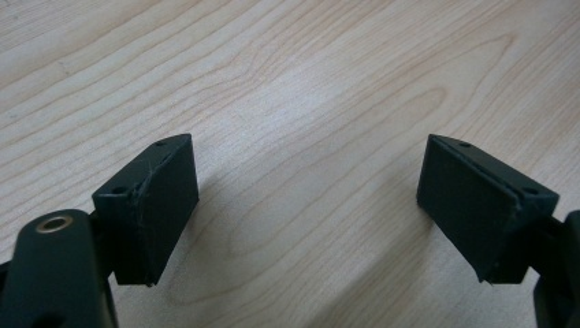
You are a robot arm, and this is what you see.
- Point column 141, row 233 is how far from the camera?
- 6.2 cm.
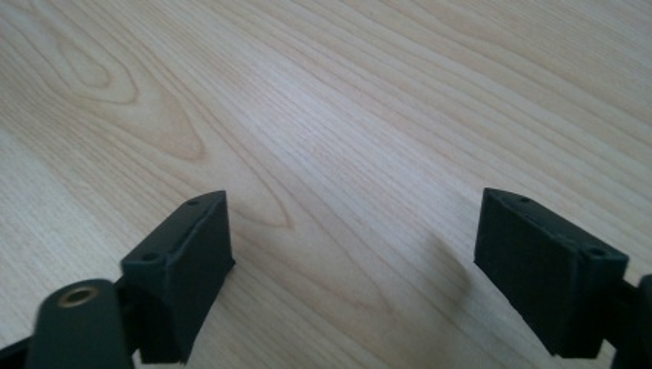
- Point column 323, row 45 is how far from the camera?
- 14.6 cm.
